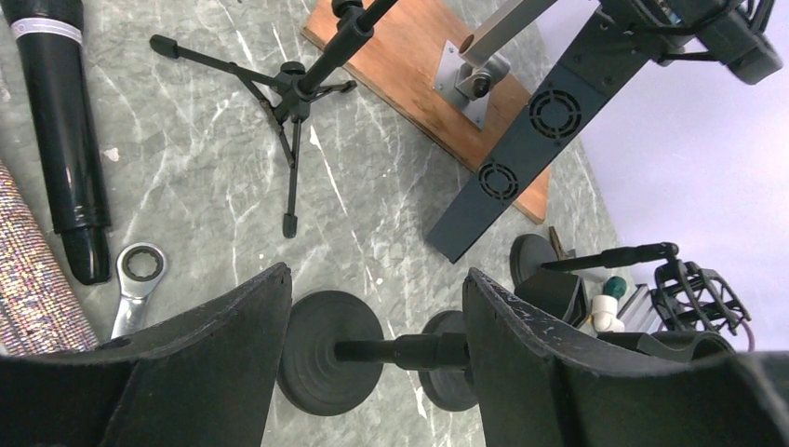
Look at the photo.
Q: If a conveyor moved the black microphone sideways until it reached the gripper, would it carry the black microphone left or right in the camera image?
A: Right.
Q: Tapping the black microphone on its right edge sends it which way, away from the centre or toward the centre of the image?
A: Away from the centre.
